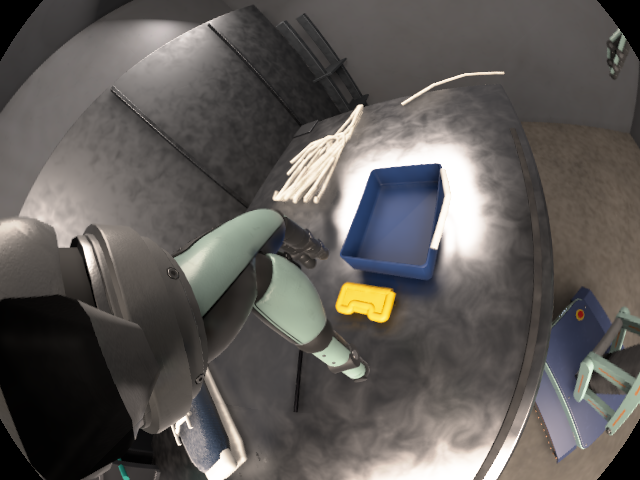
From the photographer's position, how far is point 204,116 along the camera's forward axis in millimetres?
949

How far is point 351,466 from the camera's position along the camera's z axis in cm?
21.3

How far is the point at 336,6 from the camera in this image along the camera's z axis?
3.287ft

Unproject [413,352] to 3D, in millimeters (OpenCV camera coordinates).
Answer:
(140, 168, 281)

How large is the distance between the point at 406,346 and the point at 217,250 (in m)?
0.319

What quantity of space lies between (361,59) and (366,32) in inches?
10.57

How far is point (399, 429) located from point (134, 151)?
4.212ft

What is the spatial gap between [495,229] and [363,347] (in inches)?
11.86

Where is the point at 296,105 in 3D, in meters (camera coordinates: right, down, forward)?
(-0.174, -0.997, 1.424)

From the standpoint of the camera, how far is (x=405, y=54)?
1212 millimetres

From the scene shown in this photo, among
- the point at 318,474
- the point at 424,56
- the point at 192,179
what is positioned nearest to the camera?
the point at 318,474

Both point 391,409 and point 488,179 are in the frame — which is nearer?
point 391,409

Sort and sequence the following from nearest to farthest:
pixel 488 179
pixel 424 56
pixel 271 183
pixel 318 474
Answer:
pixel 318 474 < pixel 488 179 < pixel 271 183 < pixel 424 56

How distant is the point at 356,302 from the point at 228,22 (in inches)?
70.66

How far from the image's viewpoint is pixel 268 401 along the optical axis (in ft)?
1.182

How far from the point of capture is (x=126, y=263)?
3.5 cm

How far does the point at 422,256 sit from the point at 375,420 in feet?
0.920

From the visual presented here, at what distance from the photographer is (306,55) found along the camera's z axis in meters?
1.197

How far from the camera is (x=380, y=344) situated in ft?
1.042

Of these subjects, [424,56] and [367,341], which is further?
[424,56]

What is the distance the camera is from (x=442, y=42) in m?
0.977

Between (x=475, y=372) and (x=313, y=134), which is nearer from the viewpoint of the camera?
(x=475, y=372)

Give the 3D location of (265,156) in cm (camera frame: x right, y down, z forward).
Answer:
(-34.0, -52.0, 128.2)
